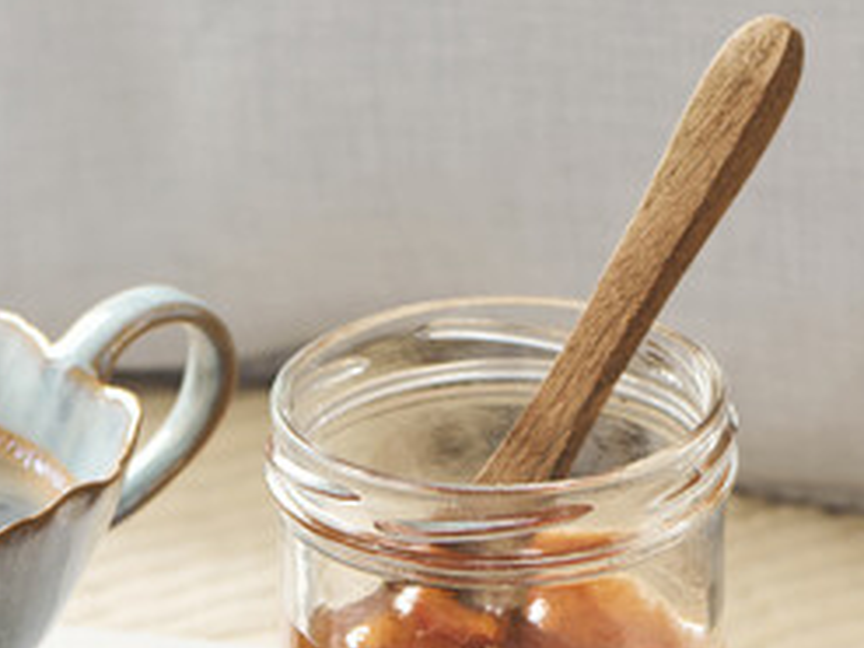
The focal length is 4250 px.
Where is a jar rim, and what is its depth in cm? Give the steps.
Location: (505, 502)
Endpoints: (274, 436), (732, 439)
Size in the image = √((732 − 274)² + (439 − 436)²) = 458 px
Physical size ≈ 7.4 cm
Depth = focal length × physical size / size in the image = 4250 × 7.4 / 458 = 68.7 cm
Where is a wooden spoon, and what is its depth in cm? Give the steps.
Location: (659, 243)
Endpoints: (512, 485), (785, 22)
Size in the image = √((785 − 512)² + (485 − 22)²) = 537 px
Physical size ≈ 8.6 cm
Depth = focal length × physical size / size in the image = 4250 × 8.6 / 537 = 68.1 cm
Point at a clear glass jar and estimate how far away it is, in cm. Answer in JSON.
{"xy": [501, 607], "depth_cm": 68.6}
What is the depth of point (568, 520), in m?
0.668
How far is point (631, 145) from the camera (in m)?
0.833
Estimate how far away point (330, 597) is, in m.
0.705
